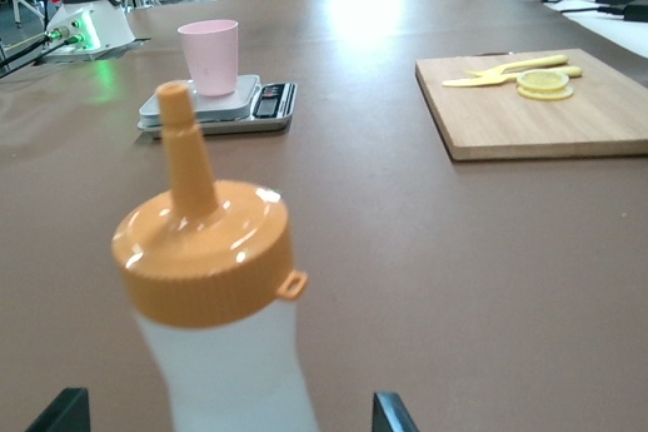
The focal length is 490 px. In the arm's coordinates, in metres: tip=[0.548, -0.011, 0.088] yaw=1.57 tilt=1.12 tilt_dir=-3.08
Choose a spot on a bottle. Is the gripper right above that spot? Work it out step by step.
Bottle: at (232, 423)
Spot straight below the gripper: (235, 401)
Offset right in the image: about -0.001 m
Offset up in the image: about -0.005 m
Image right, in the arm's axes = (cos(yaw), sin(yaw)) = (cos(1.57), sin(1.57)) = (0.001, 1.000)
Image up, in the arm's axes = (-sin(yaw), cos(yaw)) = (-1.000, 0.001)
Move = offset right * image right + offset up * image up = -0.001 * (0.001, 1.000) + (-0.005) * (-1.000, 0.001) = (0.005, -0.001) m
Goal = tip + move = (0.548, -0.011) + (0.005, -0.001) = (0.553, -0.012) m
Distance to move = sqrt(0.005^2 + (-0.001)^2) = 0.005 m
Lined up (within 0.02 m)? 0.005 < 0.02, so yes
